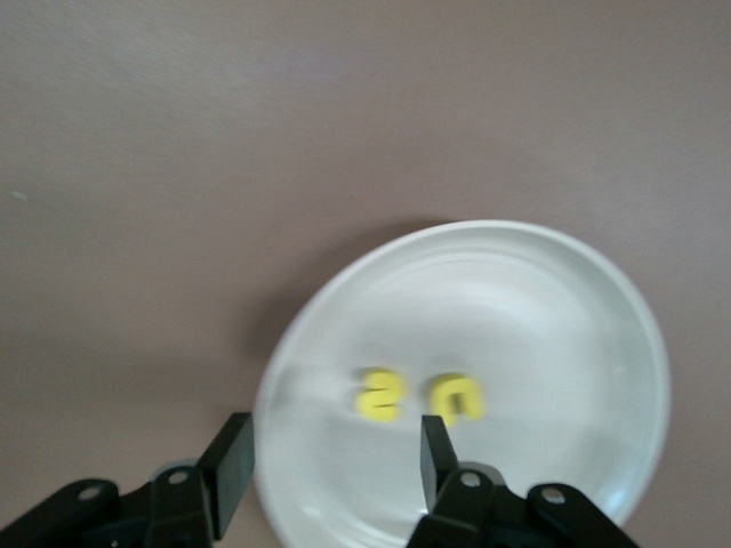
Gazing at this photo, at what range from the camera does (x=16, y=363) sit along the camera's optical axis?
7.69 inches

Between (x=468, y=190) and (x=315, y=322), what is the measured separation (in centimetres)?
9.5

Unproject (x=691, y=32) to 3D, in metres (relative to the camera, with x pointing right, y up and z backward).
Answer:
(0.157, 0.118, -0.213)

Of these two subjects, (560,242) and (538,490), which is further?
(560,242)

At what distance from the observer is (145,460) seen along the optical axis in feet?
0.692

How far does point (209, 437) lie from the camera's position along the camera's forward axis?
0.700 ft

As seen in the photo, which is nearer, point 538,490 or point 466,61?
point 538,490

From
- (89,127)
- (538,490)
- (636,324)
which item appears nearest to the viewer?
(538,490)

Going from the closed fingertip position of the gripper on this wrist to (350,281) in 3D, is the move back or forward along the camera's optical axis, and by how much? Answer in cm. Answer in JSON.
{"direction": "forward", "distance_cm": 2.5}

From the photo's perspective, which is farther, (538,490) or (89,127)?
(89,127)

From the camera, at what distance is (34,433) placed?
0.202 m

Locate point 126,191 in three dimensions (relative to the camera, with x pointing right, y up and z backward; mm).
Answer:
(-105, 37, -190)

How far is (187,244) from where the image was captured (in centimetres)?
19.7

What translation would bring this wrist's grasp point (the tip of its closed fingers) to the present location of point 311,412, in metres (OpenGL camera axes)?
(-0.016, -0.006, -0.047)

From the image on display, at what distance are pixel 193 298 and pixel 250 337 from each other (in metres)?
0.031

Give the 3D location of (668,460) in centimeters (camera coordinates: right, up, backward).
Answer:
(17.3, -10.7, -25.2)

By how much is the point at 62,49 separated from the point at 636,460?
0.325 meters

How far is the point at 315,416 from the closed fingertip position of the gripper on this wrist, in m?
0.051

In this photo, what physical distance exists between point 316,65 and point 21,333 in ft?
0.578

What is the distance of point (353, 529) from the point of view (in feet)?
0.739

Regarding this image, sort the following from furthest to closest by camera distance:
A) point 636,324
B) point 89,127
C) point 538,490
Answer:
1. point 636,324
2. point 89,127
3. point 538,490

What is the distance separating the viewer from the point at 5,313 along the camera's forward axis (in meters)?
0.191

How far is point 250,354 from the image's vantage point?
0.209m

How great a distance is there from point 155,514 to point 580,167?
221mm

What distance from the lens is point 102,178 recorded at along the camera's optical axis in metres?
0.188

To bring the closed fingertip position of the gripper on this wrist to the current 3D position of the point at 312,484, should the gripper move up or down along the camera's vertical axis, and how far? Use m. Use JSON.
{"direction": "down", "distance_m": 0.043}

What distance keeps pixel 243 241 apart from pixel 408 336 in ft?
0.292
